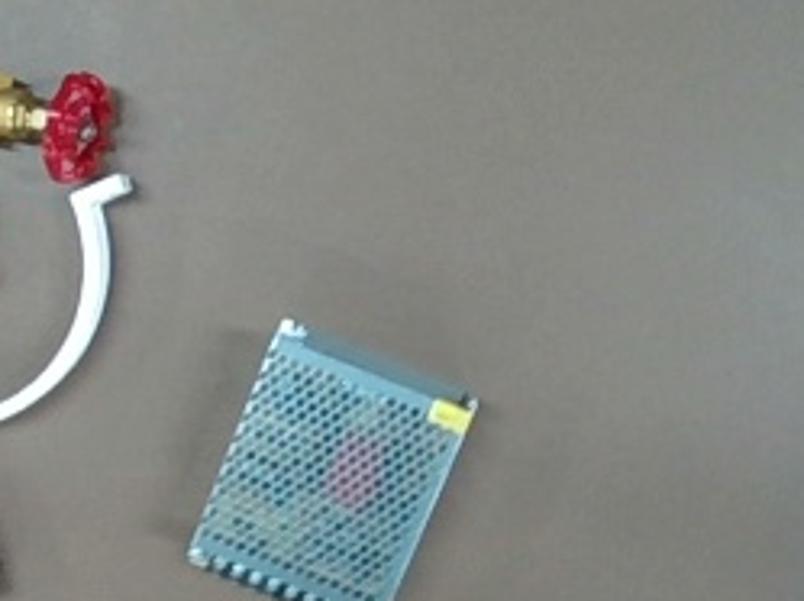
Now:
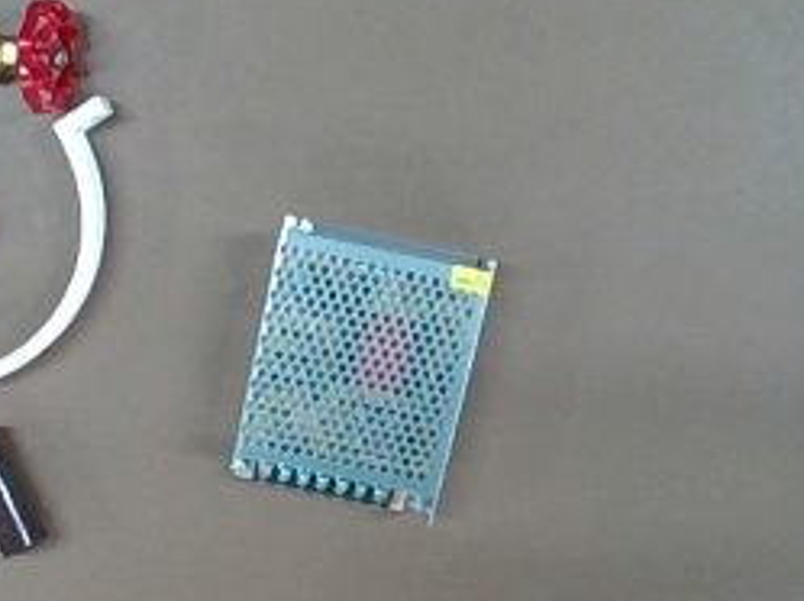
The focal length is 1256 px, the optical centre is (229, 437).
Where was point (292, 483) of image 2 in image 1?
[243, 580]
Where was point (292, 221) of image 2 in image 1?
[287, 325]
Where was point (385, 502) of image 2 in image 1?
out of view
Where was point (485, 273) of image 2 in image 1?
[466, 411]
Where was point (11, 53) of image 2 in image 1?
[41, 119]
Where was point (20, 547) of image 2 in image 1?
out of view
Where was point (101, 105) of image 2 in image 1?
[121, 182]
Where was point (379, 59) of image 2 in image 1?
[398, 184]
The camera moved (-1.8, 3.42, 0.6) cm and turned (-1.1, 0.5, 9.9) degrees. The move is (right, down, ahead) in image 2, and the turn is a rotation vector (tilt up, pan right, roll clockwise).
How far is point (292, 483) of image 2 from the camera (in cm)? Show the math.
Same point in image 1: (243, 580)
Lens distortion: small
Corrected for the turn = (243, 580) rotated by (1.1, -0.5, -9.9) degrees = (254, 552)
Disparity in y = 552 − 483 = 69 px
Pixels from centre = 552 − 437 = 115 px
Depth = (focal length × move down − pixels from centre × move ahead) / disparity = (1256 × 3.42 − 115 × 0.6) / 69 = (4295.52 − 69) / 69 = 4226.52 / 69 = 61.3 cm
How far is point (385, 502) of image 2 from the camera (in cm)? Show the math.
Same point in image 1: out of view, so can't triangulate
Depth ≈ 61.5 cm
